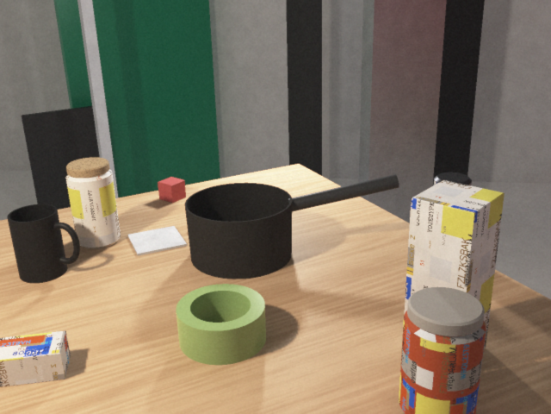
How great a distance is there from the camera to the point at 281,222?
0.917 metres

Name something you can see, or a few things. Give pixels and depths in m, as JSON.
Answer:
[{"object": "tile", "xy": [157, 241], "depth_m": 1.043}, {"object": "mug", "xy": [40, 242], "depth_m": 0.899}]

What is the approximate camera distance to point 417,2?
230.4 centimetres

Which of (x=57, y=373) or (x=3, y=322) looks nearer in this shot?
(x=57, y=373)

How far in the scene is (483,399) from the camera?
26.03 inches

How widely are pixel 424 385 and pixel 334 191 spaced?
411mm

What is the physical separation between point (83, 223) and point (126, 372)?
1.205 feet

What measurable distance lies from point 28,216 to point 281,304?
1.414 ft

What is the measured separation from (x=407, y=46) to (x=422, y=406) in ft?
6.398

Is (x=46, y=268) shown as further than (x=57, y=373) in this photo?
Yes

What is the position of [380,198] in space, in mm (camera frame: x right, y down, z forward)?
(430, -34, 2533)

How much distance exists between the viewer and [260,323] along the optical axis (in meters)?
0.738

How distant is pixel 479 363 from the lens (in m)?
0.599

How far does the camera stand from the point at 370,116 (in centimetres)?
237.6

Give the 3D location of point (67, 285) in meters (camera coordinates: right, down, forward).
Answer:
(-0.317, 0.120, 0.910)

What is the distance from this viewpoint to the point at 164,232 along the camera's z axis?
1.076 m

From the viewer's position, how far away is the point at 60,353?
689mm

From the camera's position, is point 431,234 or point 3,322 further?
point 3,322
